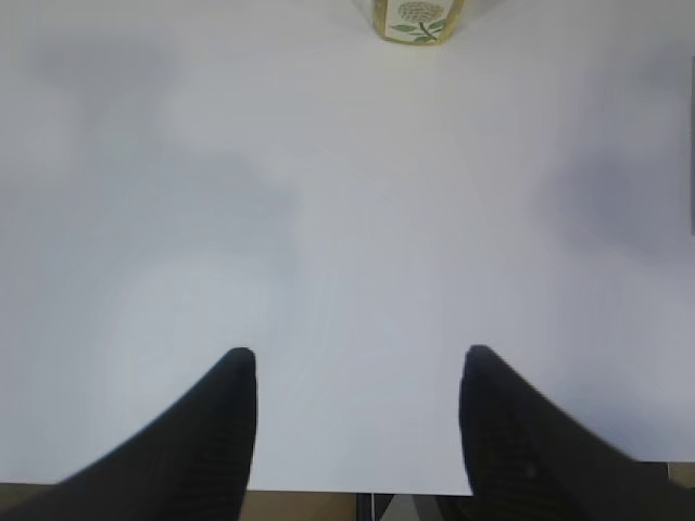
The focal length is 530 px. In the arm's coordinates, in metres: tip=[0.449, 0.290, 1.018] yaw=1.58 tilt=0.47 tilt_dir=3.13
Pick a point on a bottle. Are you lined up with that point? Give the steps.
Bottle: pixel (416, 22)
Spot straight below the gripper: (347, 326)
Error right in the picture: about 0.044 m
Error up in the picture: about 0.202 m
Picture right, in the arm's axes = (cos(yaw), sin(yaw)) = (cos(1.58), sin(1.58)) = (-0.009, 1.000)
Picture up, in the arm's axes = (-sin(yaw), cos(yaw)) = (-1.000, -0.009)
Move = error right * picture right + error up * picture up = 0.044 * (-0.009, 1.000) + 0.202 * (-1.000, -0.009) = (-0.202, 0.042) m
New position = tip + move = (0.449, 0.290) + (-0.202, 0.042) = (0.247, 0.332) m
Length of the move = sqrt((-0.202)^2 + 0.042^2) = 0.206 m
Lined up (within 0.02 m)? 0.206 >= 0.02, so no
